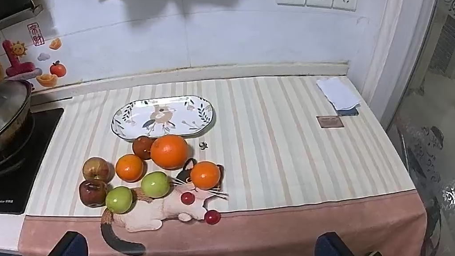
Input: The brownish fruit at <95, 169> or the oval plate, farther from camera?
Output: The oval plate.
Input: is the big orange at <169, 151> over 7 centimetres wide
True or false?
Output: True.
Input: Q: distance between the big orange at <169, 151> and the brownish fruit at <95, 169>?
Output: 17.4 centimetres.
